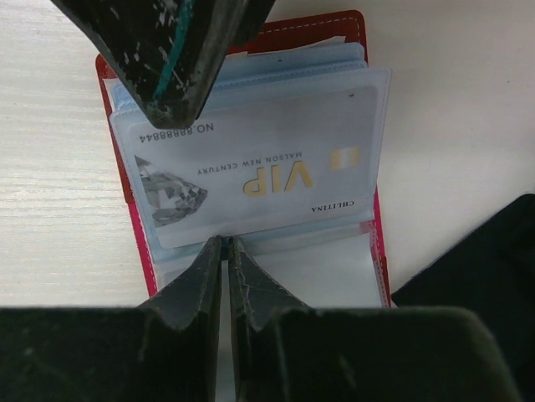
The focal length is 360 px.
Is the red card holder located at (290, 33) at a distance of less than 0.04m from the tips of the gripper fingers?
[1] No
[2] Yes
1
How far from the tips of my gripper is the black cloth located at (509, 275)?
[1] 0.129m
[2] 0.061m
1
